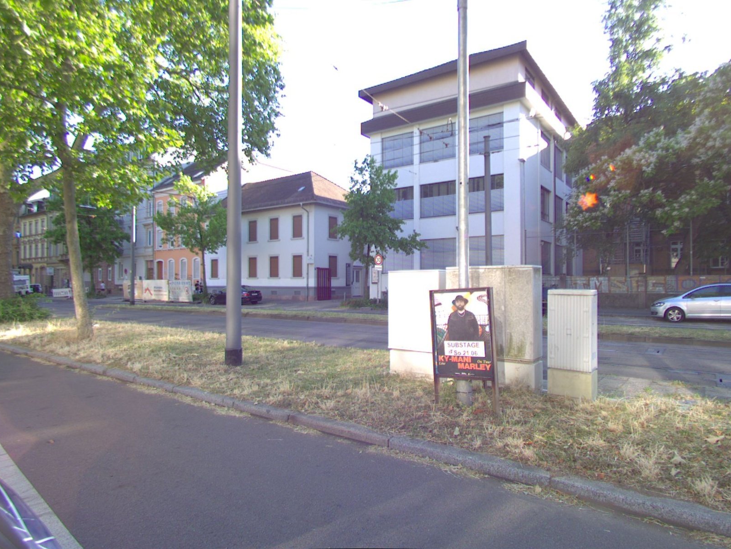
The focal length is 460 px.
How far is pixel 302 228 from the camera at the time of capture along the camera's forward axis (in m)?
37.7

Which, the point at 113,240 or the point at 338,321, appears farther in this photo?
the point at 113,240

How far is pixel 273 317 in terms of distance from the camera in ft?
65.4

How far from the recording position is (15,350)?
971 centimetres

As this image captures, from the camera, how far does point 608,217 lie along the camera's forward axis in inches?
995

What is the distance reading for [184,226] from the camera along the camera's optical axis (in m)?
38.8

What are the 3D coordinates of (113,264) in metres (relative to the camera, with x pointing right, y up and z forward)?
(-27.46, 1.07, 49.92)

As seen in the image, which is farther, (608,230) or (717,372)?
(608,230)

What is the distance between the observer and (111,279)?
186 feet

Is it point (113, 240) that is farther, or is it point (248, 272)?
point (113, 240)

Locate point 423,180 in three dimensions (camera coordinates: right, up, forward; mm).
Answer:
(3971, 6235, 31200)

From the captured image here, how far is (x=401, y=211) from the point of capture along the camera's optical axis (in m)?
32.4

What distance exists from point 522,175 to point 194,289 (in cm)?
2991

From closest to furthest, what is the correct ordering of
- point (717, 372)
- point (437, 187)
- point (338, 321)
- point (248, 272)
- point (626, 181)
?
point (717, 372) < point (338, 321) < point (626, 181) < point (437, 187) < point (248, 272)

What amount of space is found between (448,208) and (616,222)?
9.87 meters

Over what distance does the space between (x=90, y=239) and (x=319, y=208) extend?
26956 mm

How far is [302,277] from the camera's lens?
37.6m

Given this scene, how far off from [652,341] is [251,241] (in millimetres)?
34855

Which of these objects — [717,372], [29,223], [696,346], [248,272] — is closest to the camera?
[717,372]

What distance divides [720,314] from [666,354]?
1058 cm

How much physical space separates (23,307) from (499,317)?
17.2 metres

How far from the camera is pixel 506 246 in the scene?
27.6m

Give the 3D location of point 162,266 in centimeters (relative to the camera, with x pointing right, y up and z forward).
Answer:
(-2218, 80, 5001)
